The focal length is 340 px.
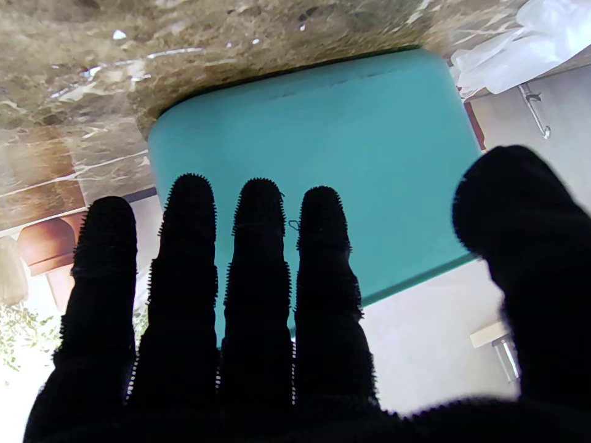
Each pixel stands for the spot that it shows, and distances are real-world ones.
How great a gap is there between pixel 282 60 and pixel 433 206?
13.0cm

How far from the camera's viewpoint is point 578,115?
0.798 metres

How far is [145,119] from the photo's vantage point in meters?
0.199

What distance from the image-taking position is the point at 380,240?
21.0 cm

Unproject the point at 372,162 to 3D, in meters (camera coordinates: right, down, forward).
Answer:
(0.047, -0.037, 0.217)

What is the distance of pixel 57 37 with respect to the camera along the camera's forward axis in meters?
0.103

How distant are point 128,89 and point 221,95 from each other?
2.03 inches

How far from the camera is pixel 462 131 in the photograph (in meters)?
0.249

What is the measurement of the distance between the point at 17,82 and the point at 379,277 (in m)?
0.200

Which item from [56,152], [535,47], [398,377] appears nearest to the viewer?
[56,152]

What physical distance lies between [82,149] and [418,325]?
61.3 cm

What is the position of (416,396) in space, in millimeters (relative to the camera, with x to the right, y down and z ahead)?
(212, 311, 629)

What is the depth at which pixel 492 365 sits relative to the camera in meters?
0.682

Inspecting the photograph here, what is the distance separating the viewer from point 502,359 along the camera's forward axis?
690 millimetres

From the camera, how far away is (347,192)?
208mm

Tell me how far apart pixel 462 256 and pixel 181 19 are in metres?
0.205

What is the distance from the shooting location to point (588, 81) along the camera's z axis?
81.3 centimetres

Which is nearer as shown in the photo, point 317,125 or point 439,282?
point 317,125

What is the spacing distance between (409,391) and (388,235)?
52.5 centimetres

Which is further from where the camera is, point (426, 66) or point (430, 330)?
point (430, 330)

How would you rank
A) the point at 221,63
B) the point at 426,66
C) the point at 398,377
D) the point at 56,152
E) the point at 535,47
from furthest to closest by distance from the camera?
the point at 398,377 > the point at 535,47 > the point at 426,66 > the point at 56,152 > the point at 221,63

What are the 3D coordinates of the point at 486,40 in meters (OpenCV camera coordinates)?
(0.155, -0.149, 0.296)

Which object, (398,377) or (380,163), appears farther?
(398,377)
